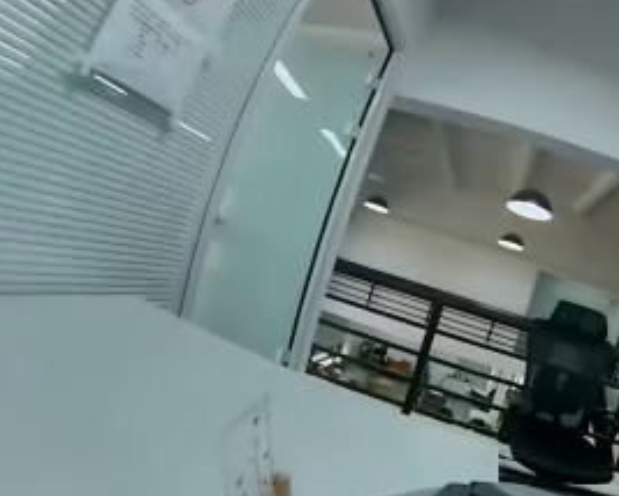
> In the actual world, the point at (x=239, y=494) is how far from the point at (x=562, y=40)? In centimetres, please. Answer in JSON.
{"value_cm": 282}
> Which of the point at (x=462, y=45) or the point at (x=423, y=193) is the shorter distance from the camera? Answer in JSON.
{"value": "point at (x=462, y=45)"}
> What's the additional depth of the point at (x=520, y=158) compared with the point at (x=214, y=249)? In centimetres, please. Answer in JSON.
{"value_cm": 208}
